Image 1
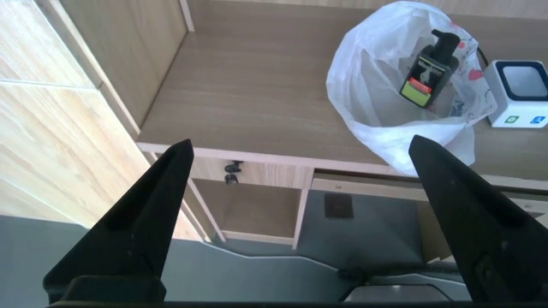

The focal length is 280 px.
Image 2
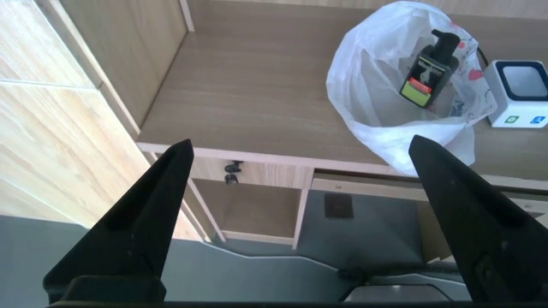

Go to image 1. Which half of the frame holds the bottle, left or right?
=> right
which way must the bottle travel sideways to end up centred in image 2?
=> left
